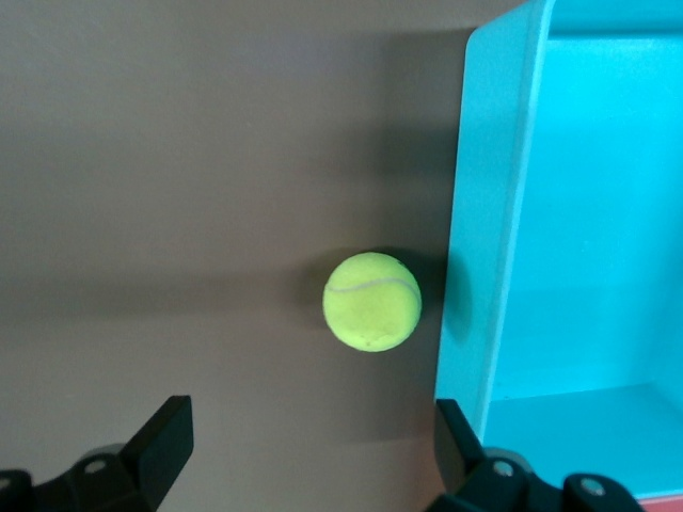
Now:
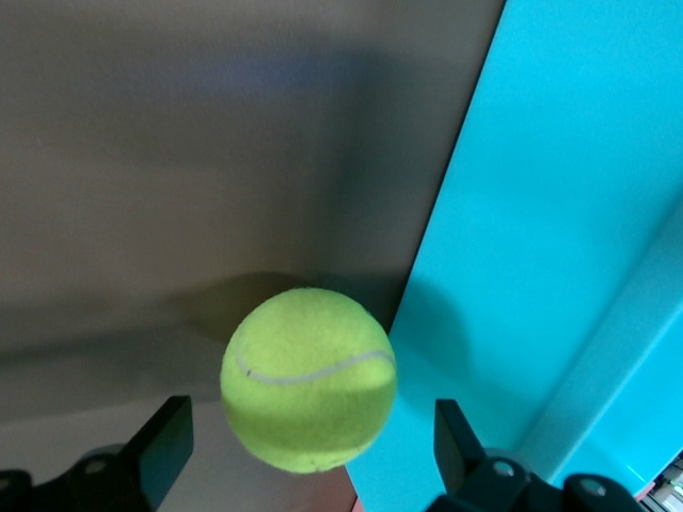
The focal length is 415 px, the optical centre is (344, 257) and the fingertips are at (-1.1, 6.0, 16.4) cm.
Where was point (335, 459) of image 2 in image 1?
[375, 335]
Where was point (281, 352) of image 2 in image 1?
[344, 277]
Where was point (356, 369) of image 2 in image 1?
[381, 285]
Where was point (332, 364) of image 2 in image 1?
[368, 281]
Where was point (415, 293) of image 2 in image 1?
[450, 265]
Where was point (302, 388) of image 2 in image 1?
[352, 293]
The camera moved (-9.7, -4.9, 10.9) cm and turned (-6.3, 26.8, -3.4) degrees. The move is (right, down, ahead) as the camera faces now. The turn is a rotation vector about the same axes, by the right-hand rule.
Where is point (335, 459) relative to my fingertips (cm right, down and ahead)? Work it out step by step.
Match in image 1: (375, 335)
Lens distortion: small
Corrected for the turn = (375, 335) rotated by (6.3, -26.8, 3.4) degrees = (169, 288)
Shift in y = 288 - 459 = -171 px
Pixels from centre = 288 - 257 = 31 px
Depth = (focal length × move down - pixels from centre × move ahead) / shift = (415 × (-4.9) - 31 × 10.9) / (-171) = (-2033.5 - 337.9) / (-171) = -2371.4 / (-171) = 13.9 cm
Right of the camera = (x - centre x) × depth / focal length = (335 - 344) × 13.9 / 415 = -0.3 cm
Down from the camera = (y - centre y) × depth / focal length = (459 - 257) × 13.9 / 415 = 6.8 cm
From the fingertips = (right, down, depth) - fingertips = (-0.3, 6.8, 13.9) - (-1.1, 6.0, 16.4) = (0.8, 0.8, -2.5) cm
Is that point where the fingertips would close? maybe
